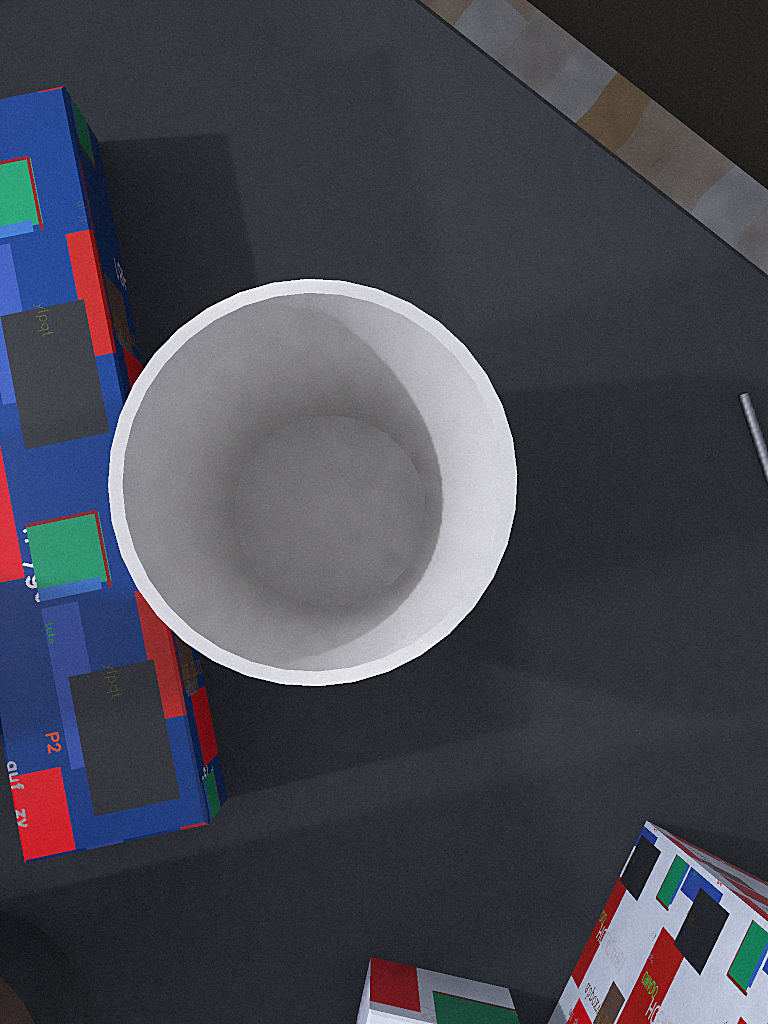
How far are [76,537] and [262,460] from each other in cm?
6.1

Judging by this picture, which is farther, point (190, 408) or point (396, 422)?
point (396, 422)

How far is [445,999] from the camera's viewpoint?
12.26 inches

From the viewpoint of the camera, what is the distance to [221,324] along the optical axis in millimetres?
257

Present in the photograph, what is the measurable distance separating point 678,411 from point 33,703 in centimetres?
19.5

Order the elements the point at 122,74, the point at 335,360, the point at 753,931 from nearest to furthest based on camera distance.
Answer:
the point at 753,931 < the point at 335,360 < the point at 122,74

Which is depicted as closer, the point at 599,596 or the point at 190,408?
the point at 190,408

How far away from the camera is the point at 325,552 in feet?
1.110

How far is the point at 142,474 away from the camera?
0.862 ft

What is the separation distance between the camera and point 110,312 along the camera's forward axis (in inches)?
12.24

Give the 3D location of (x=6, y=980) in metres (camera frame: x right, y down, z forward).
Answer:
(-0.093, 0.116, 0.296)

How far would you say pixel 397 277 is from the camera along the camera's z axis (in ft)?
1.142

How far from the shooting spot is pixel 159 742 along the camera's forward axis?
300mm

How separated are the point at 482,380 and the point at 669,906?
5.32 inches

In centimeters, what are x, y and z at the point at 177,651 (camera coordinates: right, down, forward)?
(-5.3, 3.6, 30.6)

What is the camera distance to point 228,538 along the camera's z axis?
0.327 metres

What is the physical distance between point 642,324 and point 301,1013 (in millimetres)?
218
